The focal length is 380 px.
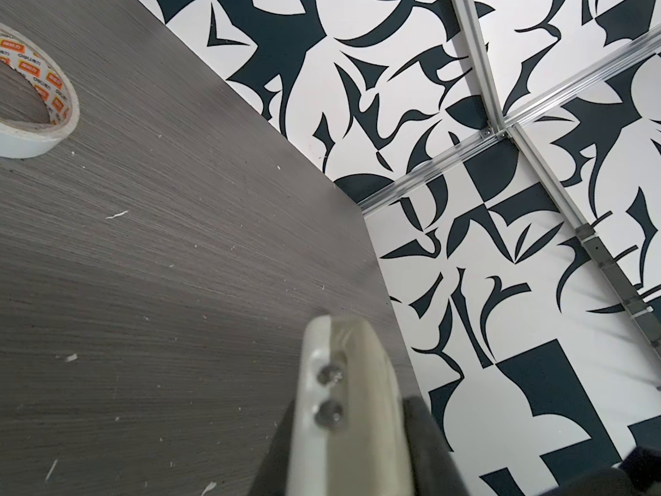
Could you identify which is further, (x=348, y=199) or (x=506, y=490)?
(x=348, y=199)

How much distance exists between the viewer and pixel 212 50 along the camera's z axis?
60.3cm

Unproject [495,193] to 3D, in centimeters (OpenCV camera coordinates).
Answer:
(41.4, -12.9, 91.5)

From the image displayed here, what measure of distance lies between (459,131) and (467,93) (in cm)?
11.9

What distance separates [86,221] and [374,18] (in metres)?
0.55

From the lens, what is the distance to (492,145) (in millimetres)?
953

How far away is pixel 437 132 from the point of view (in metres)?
0.92

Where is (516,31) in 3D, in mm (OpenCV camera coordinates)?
(384, -417, 718)

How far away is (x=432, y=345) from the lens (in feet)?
2.94

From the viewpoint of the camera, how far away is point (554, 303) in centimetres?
78.6

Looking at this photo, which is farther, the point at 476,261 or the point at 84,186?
the point at 476,261

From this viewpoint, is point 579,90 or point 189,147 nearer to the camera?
point 189,147

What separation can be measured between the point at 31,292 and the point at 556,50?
98.2 centimetres

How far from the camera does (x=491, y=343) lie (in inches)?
32.78

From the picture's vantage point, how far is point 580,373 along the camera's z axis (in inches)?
28.96

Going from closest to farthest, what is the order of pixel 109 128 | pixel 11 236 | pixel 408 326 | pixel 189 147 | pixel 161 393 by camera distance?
pixel 11 236 → pixel 161 393 → pixel 109 128 → pixel 189 147 → pixel 408 326

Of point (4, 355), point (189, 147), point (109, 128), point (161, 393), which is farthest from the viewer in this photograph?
point (189, 147)

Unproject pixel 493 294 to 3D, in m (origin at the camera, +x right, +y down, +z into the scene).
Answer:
(0.374, 0.097, 0.856)

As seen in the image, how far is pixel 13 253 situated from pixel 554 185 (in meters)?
0.92

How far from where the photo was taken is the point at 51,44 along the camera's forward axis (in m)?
0.34

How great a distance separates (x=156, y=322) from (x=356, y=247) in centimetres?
57.9

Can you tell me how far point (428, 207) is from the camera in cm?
99.6

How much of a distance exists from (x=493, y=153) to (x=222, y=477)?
0.90 meters
